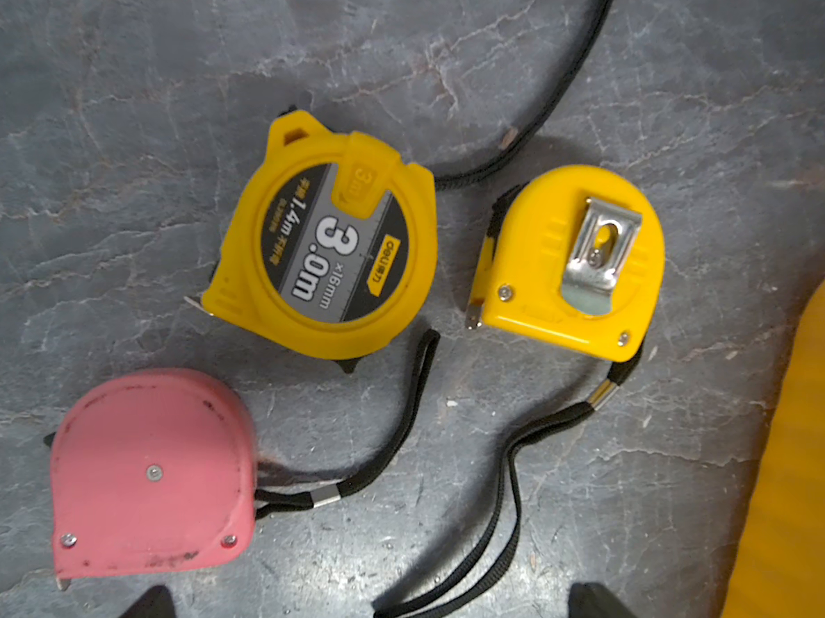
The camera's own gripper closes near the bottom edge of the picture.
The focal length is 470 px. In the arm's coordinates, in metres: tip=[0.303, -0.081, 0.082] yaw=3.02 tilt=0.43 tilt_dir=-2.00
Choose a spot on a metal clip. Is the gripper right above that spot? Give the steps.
Metal clip: pixel (570, 265)
Going straight down, the gripper lands at: (342, 498)
Gap right in the picture ≈ 0.071 m
Gap up in the picture ≈ 0.072 m
Picture right, in the arm's axes = (cos(yaw), sin(yaw)) = (cos(3.02), sin(3.02)) = (-0.993, 0.121)
Picture up, in the arm's axes = (-sin(yaw), cos(yaw)) = (-0.121, -0.993)
Move = gap right × picture right + gap up × picture up = 0.071 × (-0.993, 0.121) + 0.072 × (-0.121, -0.993) = (-0.079, -0.063) m
New position = tip + move = (0.303, -0.081) + (-0.079, -0.063) = (0.224, -0.144) m
Distance to move = √((-0.079)² + (-0.063)²) = 0.101 m
Lined up (within 0.02 m)? 0.101 ≥ 0.02, so no
